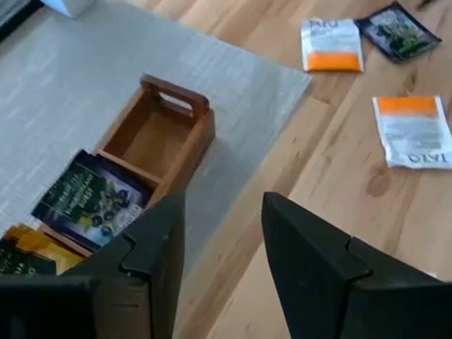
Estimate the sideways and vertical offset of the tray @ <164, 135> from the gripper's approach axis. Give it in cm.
You'd move 4.7 centimeters to the left and 5.5 centimeters down.
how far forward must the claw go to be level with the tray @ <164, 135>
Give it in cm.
24.7 centimeters or so.
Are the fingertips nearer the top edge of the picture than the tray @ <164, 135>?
No.
